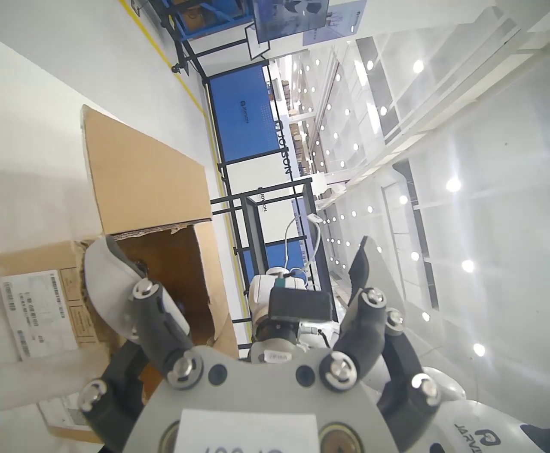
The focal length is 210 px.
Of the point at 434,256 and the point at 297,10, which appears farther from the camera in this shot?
the point at 434,256

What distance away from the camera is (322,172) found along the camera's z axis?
5650 mm

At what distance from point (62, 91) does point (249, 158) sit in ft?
10.22

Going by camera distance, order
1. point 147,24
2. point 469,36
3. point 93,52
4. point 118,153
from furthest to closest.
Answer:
point 469,36, point 147,24, point 93,52, point 118,153

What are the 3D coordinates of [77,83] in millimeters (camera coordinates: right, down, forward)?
(-1034, -819, 1046)

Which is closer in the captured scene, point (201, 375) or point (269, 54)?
point (201, 375)

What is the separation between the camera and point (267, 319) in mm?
304

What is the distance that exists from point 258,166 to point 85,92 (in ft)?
7.85

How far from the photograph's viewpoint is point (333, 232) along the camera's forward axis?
6430 mm

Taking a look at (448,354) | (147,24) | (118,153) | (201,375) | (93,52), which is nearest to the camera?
(201,375)

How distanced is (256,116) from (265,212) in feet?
5.10

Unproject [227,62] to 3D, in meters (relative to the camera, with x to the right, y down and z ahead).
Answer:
(-0.550, -2.622, 3.094)

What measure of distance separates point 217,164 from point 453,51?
4.41 m

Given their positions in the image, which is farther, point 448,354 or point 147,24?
point 448,354

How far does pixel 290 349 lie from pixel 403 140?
531.0 centimetres

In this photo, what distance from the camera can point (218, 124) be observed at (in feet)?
10.95

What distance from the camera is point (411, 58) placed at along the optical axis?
3.61 meters

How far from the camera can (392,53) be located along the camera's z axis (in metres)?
3.83

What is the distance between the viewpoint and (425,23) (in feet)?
8.83

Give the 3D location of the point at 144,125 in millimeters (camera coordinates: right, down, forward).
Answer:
(-967, -855, 1628)

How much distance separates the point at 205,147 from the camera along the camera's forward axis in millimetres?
2953

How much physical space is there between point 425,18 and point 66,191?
15.206 feet

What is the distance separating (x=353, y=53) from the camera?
401.2 cm
